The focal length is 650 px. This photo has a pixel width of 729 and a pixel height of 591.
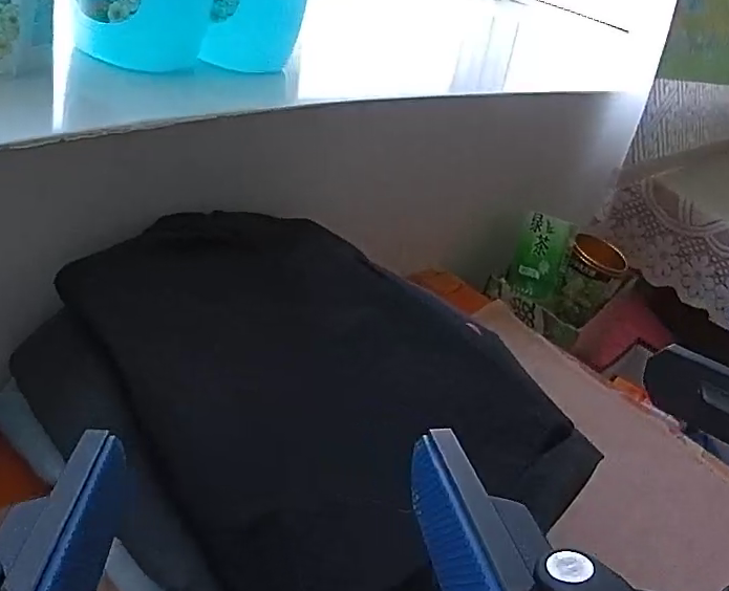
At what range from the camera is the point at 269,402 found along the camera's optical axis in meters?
0.28

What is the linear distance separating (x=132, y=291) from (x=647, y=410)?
429mm

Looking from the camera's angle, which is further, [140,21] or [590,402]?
[590,402]

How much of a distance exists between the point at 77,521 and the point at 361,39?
0.66 m

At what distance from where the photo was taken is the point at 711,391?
15.5 cm

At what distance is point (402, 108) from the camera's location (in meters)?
0.48

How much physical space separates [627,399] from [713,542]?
159mm

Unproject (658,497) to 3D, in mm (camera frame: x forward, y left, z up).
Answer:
(424, -221, -147)

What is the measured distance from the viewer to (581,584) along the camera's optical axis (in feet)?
0.25

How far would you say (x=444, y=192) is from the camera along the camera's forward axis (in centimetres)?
58.3

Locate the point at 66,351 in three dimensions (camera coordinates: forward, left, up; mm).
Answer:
(309, 154, -30)

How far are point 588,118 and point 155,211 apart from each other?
0.56m

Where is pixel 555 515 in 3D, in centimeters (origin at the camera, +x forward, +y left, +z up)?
(30.5, -10.0, -11.1)

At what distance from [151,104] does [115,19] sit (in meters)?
0.10

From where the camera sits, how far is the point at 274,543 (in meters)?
0.23

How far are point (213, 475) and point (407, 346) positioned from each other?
0.380ft

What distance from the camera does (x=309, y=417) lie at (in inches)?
10.98

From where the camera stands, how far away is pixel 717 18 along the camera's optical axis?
2.717 feet

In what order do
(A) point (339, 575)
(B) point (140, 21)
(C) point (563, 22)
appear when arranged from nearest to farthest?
(A) point (339, 575), (B) point (140, 21), (C) point (563, 22)

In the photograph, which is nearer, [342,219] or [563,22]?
[342,219]

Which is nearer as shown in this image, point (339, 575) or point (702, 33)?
point (339, 575)

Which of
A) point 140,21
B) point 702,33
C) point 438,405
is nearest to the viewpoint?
point 438,405

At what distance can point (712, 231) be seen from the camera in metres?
0.84
